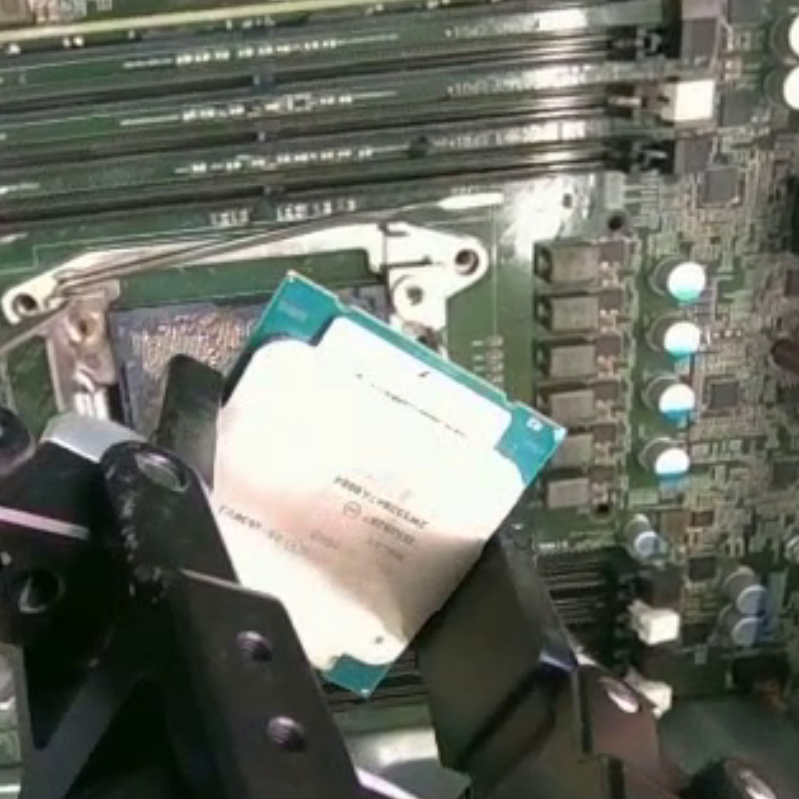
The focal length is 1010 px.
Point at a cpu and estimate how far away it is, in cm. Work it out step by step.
Pixel: (380, 502)
Edge pixels: (217, 417), (470, 569)
Span in the image = √((470 − 217)² + (569 − 417)²) = 295 px
Real span ≈ 4.4 cm
Distance = focal length × real span / span in the image = 1010 × 4.4 / 295 = 15.1 cm
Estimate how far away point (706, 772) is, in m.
0.118
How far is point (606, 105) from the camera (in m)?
0.200
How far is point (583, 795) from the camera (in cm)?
10.4
